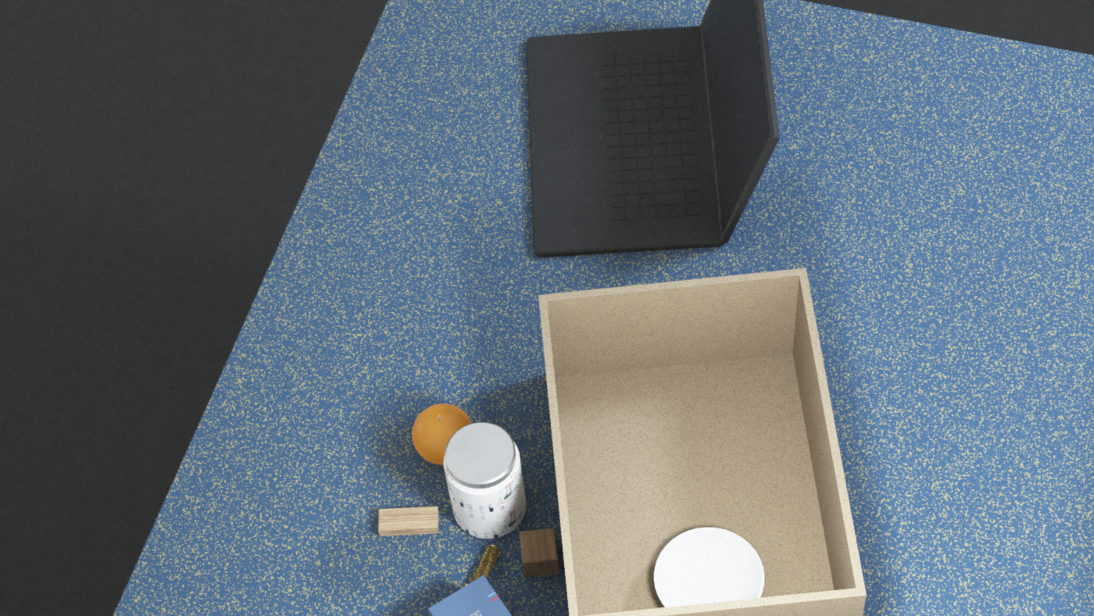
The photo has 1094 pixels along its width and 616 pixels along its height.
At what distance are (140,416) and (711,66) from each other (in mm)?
1266

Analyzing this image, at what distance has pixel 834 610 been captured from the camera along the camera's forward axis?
6.783ft

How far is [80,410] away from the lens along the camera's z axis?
132.46 inches

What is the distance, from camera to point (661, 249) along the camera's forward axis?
248.5 centimetres

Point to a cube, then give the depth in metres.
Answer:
[539,553], 2.233 metres

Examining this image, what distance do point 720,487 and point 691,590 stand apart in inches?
5.29

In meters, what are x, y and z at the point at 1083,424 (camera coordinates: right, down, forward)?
(0.616, 0.134, 2.324)

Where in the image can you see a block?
(409, 521)

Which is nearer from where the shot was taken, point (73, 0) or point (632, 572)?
point (632, 572)

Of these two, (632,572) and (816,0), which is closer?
(632,572)

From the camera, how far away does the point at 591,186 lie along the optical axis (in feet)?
8.308

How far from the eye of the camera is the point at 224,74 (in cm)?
373.9

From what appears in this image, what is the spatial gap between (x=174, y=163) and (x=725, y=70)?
1.425m

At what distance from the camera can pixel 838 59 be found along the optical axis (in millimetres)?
2635

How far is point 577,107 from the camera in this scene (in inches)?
102.41

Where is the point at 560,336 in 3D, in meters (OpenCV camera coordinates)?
(0.016, 0.033, 2.320)

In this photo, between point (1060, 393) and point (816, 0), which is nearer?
point (1060, 393)

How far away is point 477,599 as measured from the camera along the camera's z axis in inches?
85.03

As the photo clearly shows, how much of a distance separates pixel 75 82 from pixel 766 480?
1930 mm
